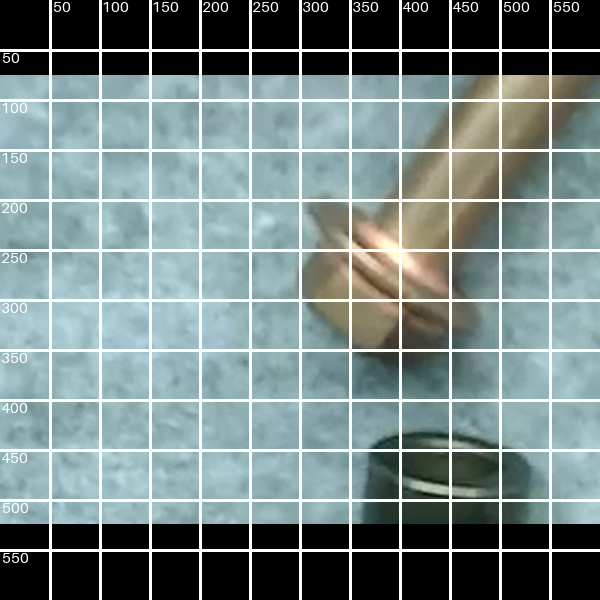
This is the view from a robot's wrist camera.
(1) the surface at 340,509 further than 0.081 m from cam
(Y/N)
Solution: Y
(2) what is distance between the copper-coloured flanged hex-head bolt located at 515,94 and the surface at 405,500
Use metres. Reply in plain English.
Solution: Measured point to point, the copper-coloured flanged hex-head bolt located at 515,94 and the surface at 405,500 are 0.041 m apart.
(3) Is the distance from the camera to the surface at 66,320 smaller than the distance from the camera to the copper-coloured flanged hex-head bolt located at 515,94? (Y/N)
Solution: N
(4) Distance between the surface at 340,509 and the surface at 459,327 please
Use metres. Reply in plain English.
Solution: Going straight from the surface at 340,509 to the surface at 459,327 covers 0.032 m.
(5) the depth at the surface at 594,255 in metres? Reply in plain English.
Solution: The distance between the lens and the surface at 594,255 is 0.105 m.
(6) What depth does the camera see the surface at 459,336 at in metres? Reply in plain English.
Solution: The depth at the surface at 459,336 is 0.111 m.
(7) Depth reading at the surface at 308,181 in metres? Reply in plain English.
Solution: In this image, the depth of the surface at 308,181 is roughly 0.113 m.
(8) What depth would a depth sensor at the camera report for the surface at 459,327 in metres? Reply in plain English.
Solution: Relative to the camera, the surface at 459,327 sits at a depth of 0.100 m.
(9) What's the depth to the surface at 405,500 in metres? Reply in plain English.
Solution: The photo places the surface at 405,500 at a depth of 0.102 m.
